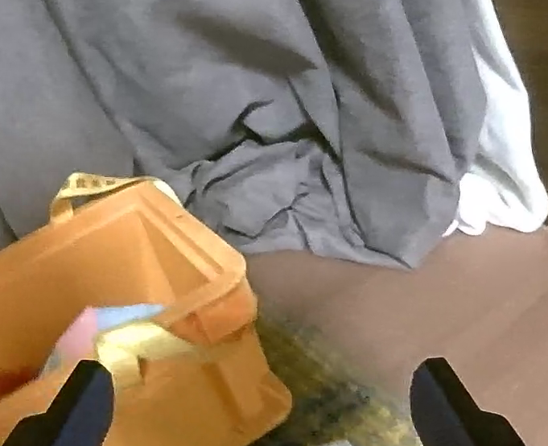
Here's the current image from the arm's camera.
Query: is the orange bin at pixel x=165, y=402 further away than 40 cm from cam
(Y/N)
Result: N
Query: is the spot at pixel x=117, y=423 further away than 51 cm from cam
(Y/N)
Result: N
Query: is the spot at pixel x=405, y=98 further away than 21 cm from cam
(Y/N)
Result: Y
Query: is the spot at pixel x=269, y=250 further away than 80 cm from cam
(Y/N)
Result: N
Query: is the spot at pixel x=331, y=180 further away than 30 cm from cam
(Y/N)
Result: Y
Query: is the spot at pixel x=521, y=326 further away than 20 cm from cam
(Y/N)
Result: Y
